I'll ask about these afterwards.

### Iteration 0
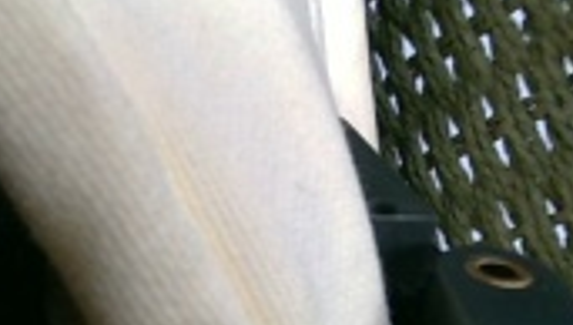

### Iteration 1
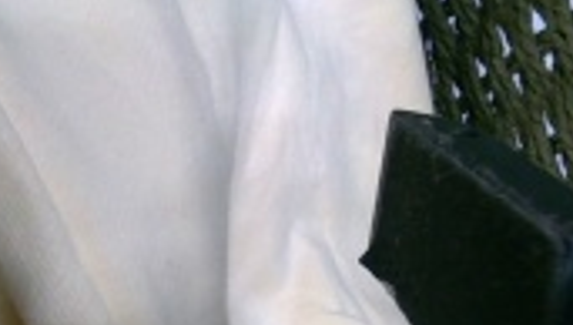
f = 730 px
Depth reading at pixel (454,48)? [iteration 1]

22.7 cm.

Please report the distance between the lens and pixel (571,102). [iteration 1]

Approximately 19.6 cm.

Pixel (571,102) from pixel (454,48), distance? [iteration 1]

Roughly 4.1 cm in a straight line.

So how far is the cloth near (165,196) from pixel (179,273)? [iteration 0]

Somewhere around 0.7 cm.

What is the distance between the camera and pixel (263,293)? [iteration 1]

It's about 14.9 cm away.

